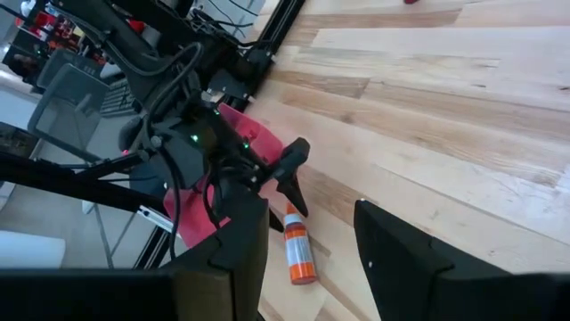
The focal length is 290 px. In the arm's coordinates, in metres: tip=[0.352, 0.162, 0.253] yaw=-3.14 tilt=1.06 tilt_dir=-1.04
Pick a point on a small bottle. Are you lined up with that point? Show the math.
Small bottle: pixel (299, 255)
Going straight down, the gripper lands at: (476, 276)
Error right in the image ≈ -0.195 m
Error up in the image ≈ 0.040 m
Image right, in the arm's axes = (cos(yaw), sin(yaw)) = (cos(-3.14), sin(-3.14)) = (-1.000, -0.002)
Image up, in the arm's axes = (-sin(yaw), cos(yaw)) = (0.002, -1.000)
Move = error right × image right + error up × image up = -0.195 × (-1.000, -0.002) + 0.040 × (0.002, -1.000) = (0.195, -0.040) m
New position = tip + move = (0.352, 0.162) + (0.195, -0.040) = (0.547, 0.122) m
Distance to move = √(0.195² + (-0.040)²) = 0.199 m
Lined up (within 0.02 m)? 0.199 ≥ 0.02, so no
